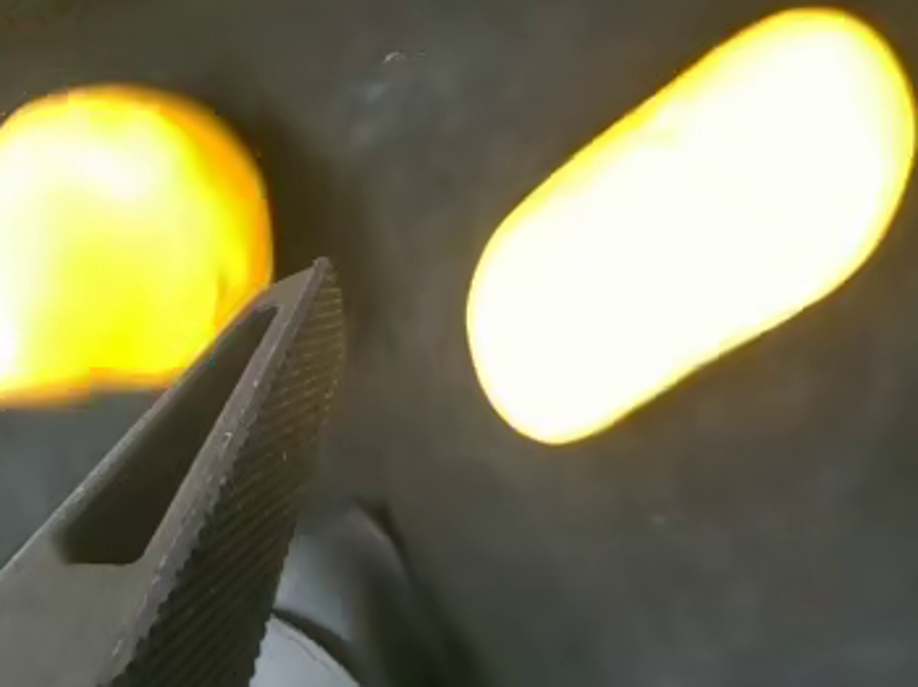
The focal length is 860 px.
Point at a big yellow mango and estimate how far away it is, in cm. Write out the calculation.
Location: (712, 216)
Opposite edges: (484, 384), (901, 74)
Apparent size = √((901 − 484)² + (384 − 74)²) = 520 px
Physical size ≈ 11.6 cm
Depth = focal length × physical size ÷ apparent size = 860 × 11.6 ÷ 520 = 19.2 cm
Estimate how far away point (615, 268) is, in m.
0.184
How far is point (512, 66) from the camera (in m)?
0.216
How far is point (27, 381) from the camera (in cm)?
17.6
